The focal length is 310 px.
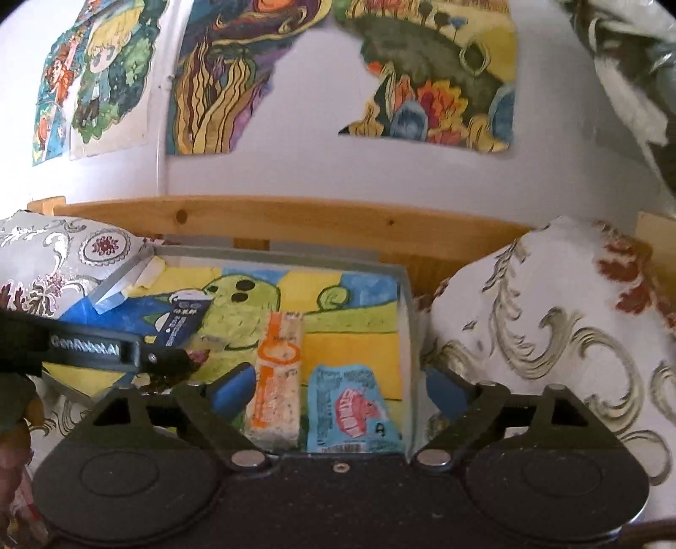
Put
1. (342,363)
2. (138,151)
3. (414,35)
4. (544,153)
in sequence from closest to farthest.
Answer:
1. (342,363)
2. (414,35)
3. (544,153)
4. (138,151)

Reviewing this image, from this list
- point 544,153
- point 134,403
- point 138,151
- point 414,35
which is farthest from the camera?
point 138,151

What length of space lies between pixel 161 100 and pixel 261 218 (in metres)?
0.303

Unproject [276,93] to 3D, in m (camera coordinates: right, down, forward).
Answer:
(-0.093, -0.280, 0.378)

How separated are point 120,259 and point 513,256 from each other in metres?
0.452

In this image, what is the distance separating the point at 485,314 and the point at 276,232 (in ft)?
0.857

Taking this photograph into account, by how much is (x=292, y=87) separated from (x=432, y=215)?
265mm

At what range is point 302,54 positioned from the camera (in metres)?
0.351

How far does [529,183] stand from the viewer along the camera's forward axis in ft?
1.213

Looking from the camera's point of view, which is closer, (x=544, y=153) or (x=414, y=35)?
(x=414, y=35)

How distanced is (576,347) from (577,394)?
1.33 inches

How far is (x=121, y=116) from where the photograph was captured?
1.342ft

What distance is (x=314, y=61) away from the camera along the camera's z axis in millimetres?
354

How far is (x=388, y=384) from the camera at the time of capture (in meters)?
0.244

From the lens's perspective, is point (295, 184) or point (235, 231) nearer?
point (235, 231)

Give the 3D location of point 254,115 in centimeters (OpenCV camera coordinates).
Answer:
(-12.6, -25.4, 39.3)

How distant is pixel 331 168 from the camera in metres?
0.409

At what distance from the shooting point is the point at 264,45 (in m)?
0.350

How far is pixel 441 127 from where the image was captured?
1.201ft

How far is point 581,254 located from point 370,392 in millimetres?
204

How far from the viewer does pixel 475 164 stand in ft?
1.231

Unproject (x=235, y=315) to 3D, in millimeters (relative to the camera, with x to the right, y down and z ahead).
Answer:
(-112, 26, 319)

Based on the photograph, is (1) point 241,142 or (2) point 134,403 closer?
(2) point 134,403
